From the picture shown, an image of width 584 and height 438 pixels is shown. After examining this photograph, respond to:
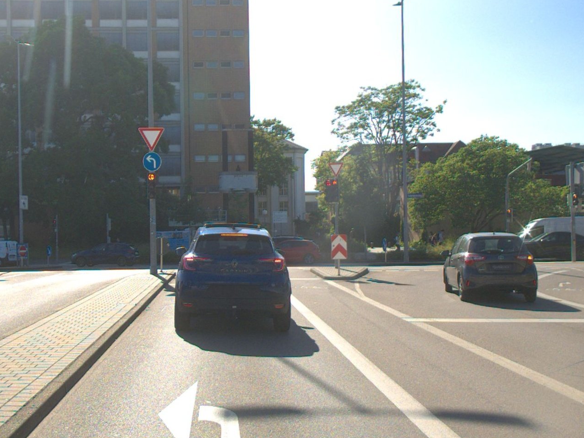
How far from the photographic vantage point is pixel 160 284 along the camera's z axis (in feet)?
62.8

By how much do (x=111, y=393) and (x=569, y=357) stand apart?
19.1ft

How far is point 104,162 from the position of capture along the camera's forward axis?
72.2 meters

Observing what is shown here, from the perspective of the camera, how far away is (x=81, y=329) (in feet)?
34.3

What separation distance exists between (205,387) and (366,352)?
116 inches

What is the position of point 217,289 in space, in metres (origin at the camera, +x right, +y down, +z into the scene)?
(-1.08, 0.96, 10.60)

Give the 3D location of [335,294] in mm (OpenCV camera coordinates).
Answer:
(1063, 1772, 18339)

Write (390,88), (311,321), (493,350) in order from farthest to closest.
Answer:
(390,88), (311,321), (493,350)

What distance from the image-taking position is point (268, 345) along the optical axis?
32.5 ft

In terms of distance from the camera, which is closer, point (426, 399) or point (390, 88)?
point (426, 399)

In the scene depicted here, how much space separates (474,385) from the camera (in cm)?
768

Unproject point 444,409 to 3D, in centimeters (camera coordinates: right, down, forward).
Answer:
(133, 158, 656)

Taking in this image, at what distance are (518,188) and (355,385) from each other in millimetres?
53431

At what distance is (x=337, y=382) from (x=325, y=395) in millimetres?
535

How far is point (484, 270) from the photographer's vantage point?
16621 millimetres

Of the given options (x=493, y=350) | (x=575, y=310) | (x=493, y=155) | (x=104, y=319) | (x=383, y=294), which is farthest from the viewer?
(x=493, y=155)

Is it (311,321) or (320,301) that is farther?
(320,301)

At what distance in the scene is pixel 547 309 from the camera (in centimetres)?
1552

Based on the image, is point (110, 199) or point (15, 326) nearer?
point (15, 326)

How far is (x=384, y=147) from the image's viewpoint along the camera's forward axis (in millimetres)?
79448

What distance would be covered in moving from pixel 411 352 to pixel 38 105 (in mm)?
54738

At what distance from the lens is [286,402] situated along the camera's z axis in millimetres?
6680

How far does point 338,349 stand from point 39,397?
457 cm
